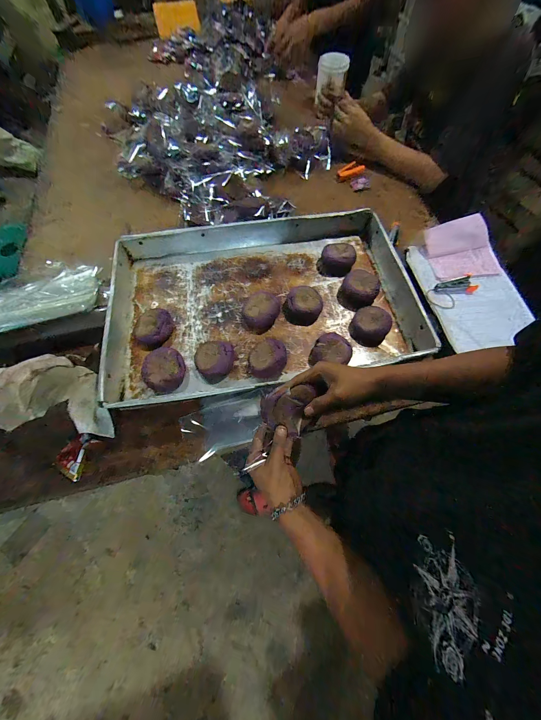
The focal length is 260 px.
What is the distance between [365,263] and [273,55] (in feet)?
3.722

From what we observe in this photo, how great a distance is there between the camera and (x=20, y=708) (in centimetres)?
89.4

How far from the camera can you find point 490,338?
22.10 inches

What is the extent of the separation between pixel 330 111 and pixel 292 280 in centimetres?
68.0

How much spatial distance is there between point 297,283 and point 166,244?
0.326m

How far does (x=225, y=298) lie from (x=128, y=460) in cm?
38.6

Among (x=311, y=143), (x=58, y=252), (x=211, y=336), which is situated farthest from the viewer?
(x=311, y=143)

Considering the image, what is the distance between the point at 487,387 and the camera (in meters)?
0.340

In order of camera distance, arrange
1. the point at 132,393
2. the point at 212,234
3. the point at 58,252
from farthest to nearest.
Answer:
the point at 58,252 > the point at 212,234 > the point at 132,393

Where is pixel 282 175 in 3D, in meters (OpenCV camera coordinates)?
(0.038, -0.599, 0.827)

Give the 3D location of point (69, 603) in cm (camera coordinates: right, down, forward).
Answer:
(-83.1, 100.7, 105.4)

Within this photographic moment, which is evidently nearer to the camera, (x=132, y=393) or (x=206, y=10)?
(x=132, y=393)

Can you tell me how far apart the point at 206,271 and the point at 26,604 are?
151.5 cm

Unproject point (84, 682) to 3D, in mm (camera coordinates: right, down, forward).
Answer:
(-668, 1158, 916)

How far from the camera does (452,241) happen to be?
25.37 inches

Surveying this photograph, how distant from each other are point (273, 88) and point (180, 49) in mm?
466

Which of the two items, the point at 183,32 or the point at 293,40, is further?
the point at 183,32

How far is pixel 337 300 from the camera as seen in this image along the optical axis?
59.3 centimetres

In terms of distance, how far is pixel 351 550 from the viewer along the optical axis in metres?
0.327

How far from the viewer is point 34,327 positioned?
0.549 metres

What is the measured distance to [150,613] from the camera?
1007mm

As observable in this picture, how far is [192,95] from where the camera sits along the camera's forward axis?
89.9 centimetres

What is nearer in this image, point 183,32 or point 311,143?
point 311,143
